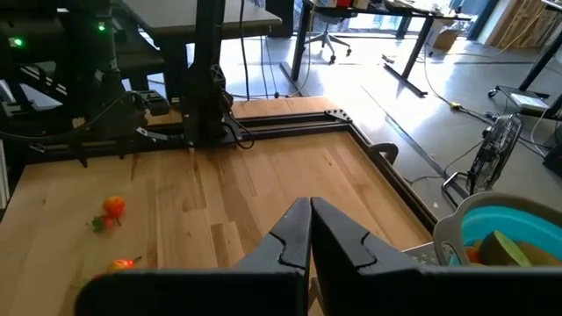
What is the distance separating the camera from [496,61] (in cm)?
428.7

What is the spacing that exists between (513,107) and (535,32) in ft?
8.461

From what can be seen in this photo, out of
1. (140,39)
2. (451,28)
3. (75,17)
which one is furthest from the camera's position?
(451,28)

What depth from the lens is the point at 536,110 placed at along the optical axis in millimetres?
2873

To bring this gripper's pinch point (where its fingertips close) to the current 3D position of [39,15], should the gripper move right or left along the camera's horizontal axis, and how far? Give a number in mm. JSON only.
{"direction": "left", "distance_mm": 247}

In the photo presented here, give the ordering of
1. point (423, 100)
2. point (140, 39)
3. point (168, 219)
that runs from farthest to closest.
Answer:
point (423, 100)
point (140, 39)
point (168, 219)

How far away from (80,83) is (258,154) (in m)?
0.388

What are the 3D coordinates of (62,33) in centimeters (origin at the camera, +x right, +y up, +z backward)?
(-22.9, 12.7, -28.7)

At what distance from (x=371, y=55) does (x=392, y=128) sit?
1700 millimetres

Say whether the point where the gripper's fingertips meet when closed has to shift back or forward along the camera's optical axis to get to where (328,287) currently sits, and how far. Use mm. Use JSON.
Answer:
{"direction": "back", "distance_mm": 31}

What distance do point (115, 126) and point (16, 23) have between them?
12.7 cm

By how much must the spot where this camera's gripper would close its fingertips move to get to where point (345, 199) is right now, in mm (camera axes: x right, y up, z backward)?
(112, -70, -488)

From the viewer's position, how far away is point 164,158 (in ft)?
2.001

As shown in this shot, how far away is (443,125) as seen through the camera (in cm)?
266.7

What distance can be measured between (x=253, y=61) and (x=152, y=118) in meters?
2.594

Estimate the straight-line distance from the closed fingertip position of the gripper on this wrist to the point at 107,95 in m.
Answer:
0.338

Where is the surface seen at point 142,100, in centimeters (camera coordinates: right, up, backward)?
(-18.5, 7.3, -36.2)

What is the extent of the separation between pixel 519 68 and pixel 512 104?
65.42 inches

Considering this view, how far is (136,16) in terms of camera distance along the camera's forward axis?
0.820m

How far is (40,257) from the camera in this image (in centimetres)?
41.7

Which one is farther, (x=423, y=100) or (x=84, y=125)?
(x=423, y=100)

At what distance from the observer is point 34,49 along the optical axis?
0.880ft

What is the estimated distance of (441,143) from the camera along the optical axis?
2.440m

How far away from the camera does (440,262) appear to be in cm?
26.1

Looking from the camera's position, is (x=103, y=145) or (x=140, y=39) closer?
(x=103, y=145)

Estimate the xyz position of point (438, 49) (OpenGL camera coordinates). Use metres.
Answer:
(2.315, 1.652, -4.308)

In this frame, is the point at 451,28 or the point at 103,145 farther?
the point at 451,28
